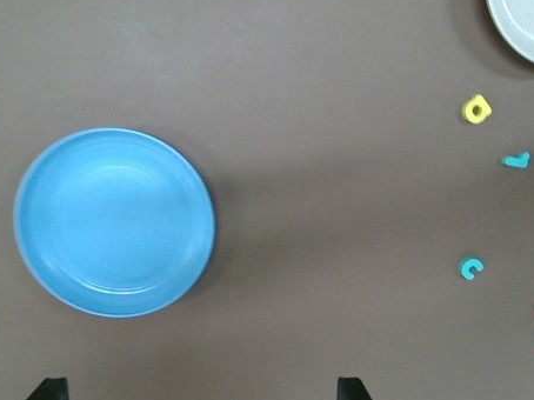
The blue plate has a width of 19.9 cm.
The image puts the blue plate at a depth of 47.8 cm.
